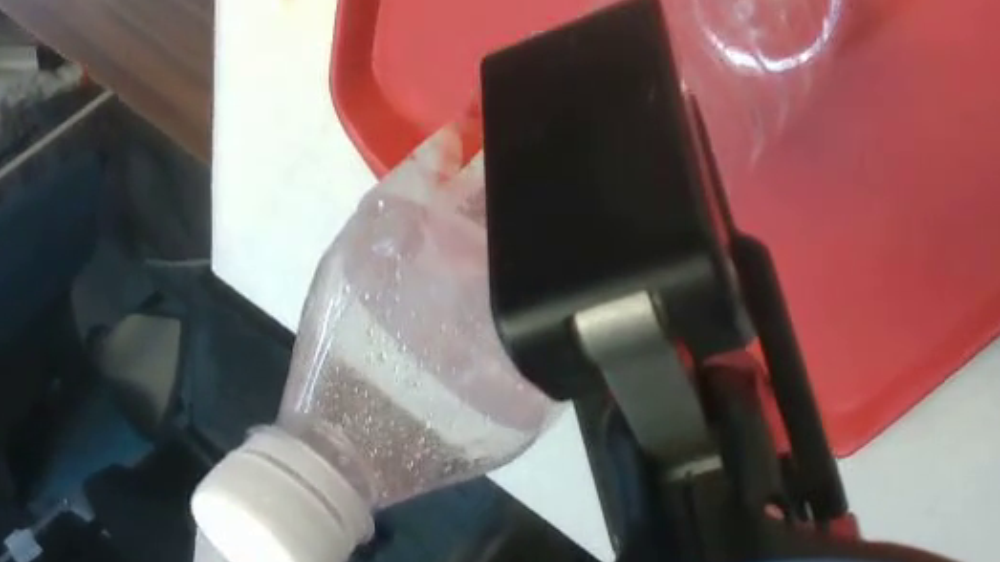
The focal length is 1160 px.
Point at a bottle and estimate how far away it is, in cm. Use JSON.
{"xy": [404, 404], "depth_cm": 23.4}
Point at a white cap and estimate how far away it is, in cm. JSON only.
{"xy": [276, 509], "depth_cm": 22.6}
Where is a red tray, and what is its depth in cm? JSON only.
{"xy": [974, 151], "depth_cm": 34.9}
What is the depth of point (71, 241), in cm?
202.8
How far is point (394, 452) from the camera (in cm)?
23.8
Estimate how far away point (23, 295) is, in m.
1.973
